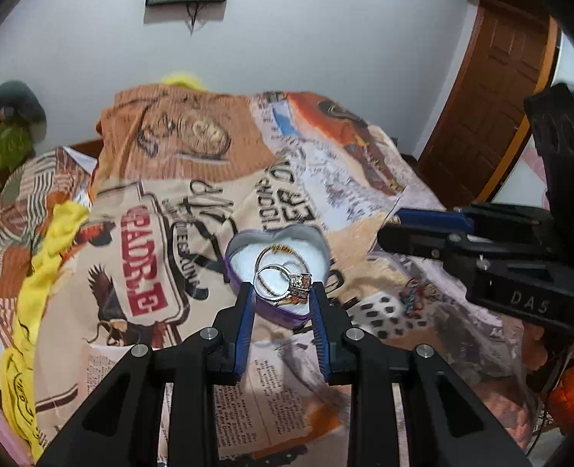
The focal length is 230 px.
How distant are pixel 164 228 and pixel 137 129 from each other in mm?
270

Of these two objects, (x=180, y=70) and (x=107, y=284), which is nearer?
(x=107, y=284)

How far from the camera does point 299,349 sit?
0.624ft

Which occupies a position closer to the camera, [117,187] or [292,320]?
[292,320]

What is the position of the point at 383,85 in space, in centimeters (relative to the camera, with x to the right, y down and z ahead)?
(70.5, -107.2, 135.1)

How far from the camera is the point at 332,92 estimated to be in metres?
1.32

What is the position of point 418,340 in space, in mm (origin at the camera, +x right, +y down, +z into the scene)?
(117, 95, 168)

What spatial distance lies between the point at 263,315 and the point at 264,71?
133.0 centimetres

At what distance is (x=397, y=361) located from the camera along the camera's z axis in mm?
67

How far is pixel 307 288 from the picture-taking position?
0.21 metres

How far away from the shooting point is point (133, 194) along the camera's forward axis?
33.8 cm

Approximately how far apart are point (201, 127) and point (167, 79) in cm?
87.5

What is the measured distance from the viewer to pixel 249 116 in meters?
0.59

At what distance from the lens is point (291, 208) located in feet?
0.98

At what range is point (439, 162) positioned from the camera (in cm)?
170.8

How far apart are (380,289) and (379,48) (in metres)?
1.66

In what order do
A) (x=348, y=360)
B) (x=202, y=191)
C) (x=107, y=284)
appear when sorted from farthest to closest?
(x=202, y=191)
(x=107, y=284)
(x=348, y=360)

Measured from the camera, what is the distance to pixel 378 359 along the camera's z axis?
65 millimetres

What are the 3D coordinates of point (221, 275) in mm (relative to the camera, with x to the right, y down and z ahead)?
(-65, 42, 223)

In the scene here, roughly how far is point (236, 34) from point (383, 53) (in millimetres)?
980

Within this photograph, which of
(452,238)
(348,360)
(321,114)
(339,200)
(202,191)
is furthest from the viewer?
(321,114)

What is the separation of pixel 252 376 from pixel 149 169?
373mm

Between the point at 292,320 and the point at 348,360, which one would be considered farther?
the point at 292,320
